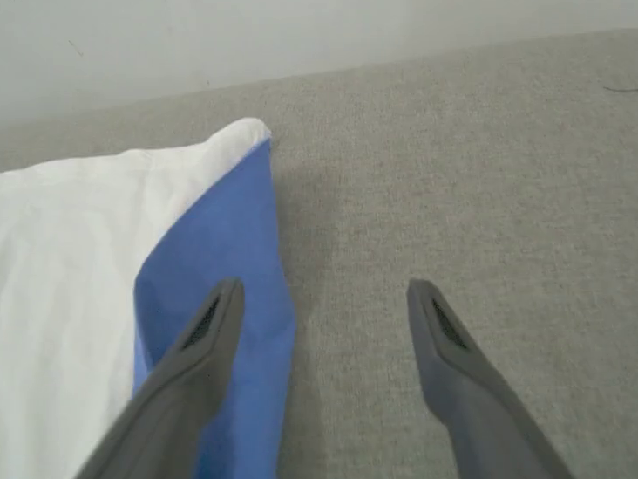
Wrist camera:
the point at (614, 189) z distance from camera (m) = 0.214
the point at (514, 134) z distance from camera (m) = 0.249
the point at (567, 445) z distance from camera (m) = 0.150
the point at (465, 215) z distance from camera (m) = 0.216
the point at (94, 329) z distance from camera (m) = 0.209
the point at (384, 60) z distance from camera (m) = 0.449
